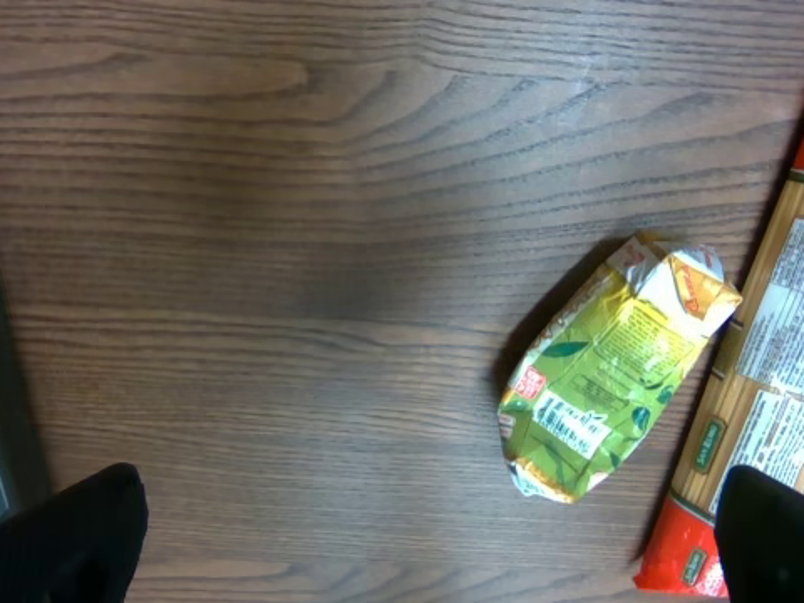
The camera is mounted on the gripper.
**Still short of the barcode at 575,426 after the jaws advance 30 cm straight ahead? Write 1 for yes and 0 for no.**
0

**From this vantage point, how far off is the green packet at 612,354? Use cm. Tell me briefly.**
Roughly 24.4 cm from the viewpoint.

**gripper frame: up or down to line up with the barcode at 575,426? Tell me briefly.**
You'd move down.

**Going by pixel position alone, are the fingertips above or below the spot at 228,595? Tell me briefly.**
In the shot, the fingertips are above the spot at 228,595.

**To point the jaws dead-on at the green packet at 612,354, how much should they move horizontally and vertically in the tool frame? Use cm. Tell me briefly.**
The gripper should go 8.5 cm right and 5.6 cm down.

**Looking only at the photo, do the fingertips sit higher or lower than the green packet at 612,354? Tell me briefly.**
In the photo, the fingertips appear lower than the green packet at 612,354.

